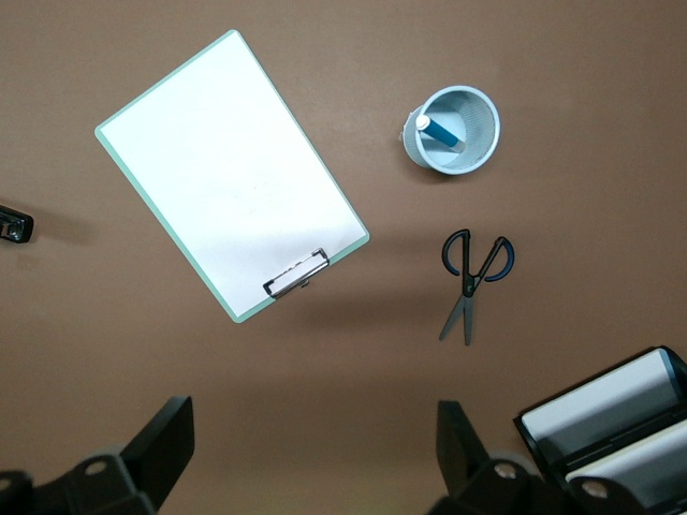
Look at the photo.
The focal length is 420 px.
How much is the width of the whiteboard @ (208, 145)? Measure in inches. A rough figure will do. 9in.
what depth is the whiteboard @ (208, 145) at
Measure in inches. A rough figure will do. 21in.
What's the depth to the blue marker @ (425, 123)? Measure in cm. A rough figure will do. 41cm.
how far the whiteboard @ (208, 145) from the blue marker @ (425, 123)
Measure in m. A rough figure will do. 0.28m.
